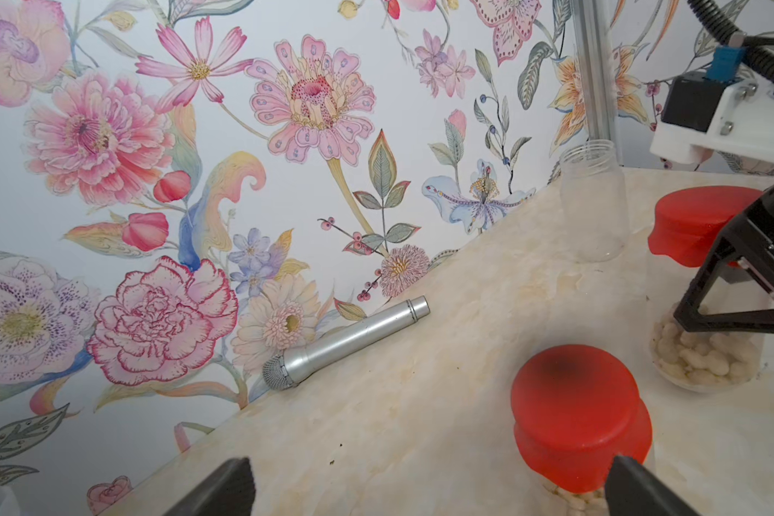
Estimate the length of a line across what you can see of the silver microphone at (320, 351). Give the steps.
Real size ≈ 22.9 cm
Edge pixels: (264, 381), (425, 298)
Apparent size = √((425 - 264)² + (381 - 298)²) = 181 px
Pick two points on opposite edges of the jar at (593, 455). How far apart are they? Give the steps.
Real size ≈ 6.1 cm
Edge pixels: (534, 474), (652, 437)
Apparent size = √((652 - 534)² + (474 - 437)²) = 124 px
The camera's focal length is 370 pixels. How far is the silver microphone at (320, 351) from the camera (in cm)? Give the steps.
Depth = focal length × real size / apparent size = 370 × 22.9 / 181 = 46.8 cm
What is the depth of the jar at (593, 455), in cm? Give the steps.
Depth = focal length × real size / apparent size = 370 × 6.1 / 124 = 18.2 cm
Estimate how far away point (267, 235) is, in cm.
46.7
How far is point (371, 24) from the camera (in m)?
0.47
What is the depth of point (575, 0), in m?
0.62
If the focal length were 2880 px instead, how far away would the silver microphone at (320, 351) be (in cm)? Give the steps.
Depth = focal length × real size / apparent size = 2880 × 22.9 / 181 = 364.4 cm
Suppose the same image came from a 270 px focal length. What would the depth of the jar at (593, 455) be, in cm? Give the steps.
Depth = focal length × real size / apparent size = 270 × 6.1 / 124 = 13.3 cm
